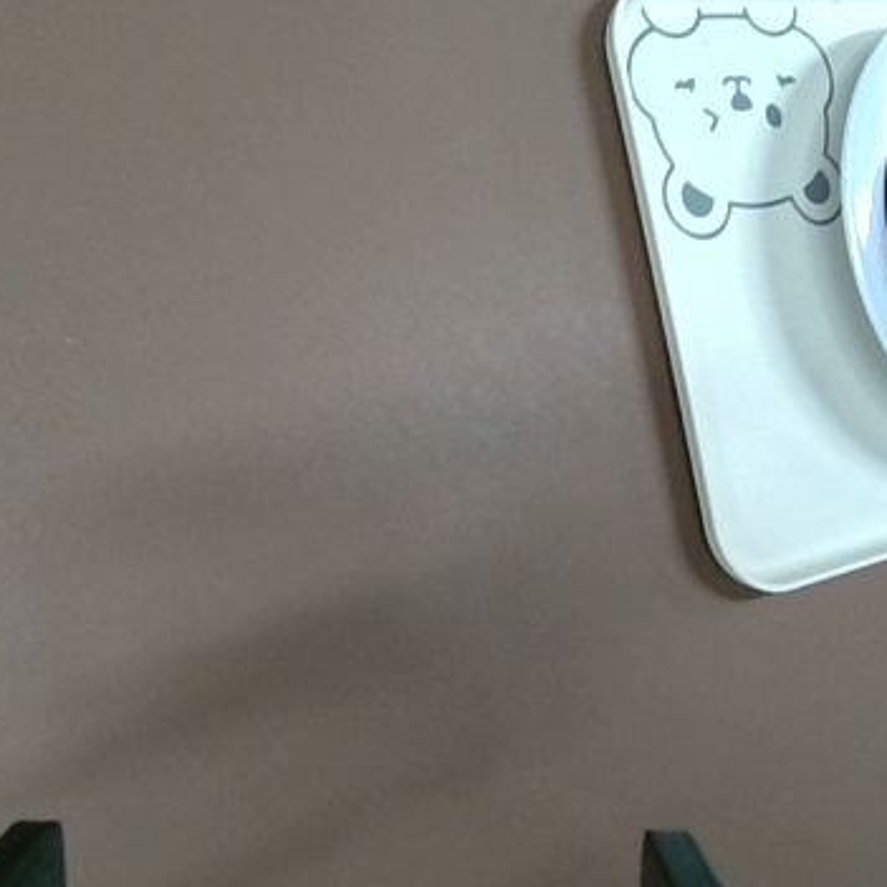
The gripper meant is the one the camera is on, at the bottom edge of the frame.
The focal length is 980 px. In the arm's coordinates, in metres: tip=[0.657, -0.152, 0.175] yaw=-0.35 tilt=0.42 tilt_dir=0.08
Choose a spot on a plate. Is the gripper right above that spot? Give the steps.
Plate: at (878, 152)
Going straight down, the gripper lands at: (190, 743)
Gap right in the picture ~ 0.289 m
Gap up in the picture ~ 0.234 m
Picture right, in the arm's axes = (cos(yaw), sin(yaw)) = (cos(-0.35), sin(-0.35)) = (0.939, -0.343)
Picture up, in the arm's axes = (-sin(yaw), cos(yaw)) = (0.343, 0.939)
Move = gap right * picture right + gap up * picture up = 0.289 * (0.939, -0.343) + 0.234 * (0.343, 0.939) = (0.352, 0.121) m
Goal = tip + move = (0.657, -0.152) + (0.352, 0.121) = (1.009, -0.031) m
Length of the move = sqrt(0.352**2 + 0.121**2) = 0.372 m
Lined up (within 0.02 m)? 0.372 >= 0.02, so no
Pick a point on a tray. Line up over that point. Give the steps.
Tray: at (739, 380)
Going straight down, the gripper lands at: (190, 743)
Gap right in the picture ~ 0.233 m
Gap up in the picture ~ 0.137 m
Picture right, in the arm's axes = (cos(yaw), sin(yaw)) = (cos(-0.35), sin(-0.35)) = (0.939, -0.343)
Picture up, in the arm's axes = (-sin(yaw), cos(yaw)) = (0.343, 0.939)
Move = gap right * picture right + gap up * picture up = 0.233 * (0.939, -0.343) + 0.137 * (0.343, 0.939) = (0.266, 0.049) m
Goal = tip + move = (0.657, -0.152) + (0.266, 0.049) = (0.923, -0.103) m
Length of the move = sqrt(0.266**2 + 0.049**2) = 0.270 m
Already lined up (within 0.02 m)? 0.270 >= 0.02, so no
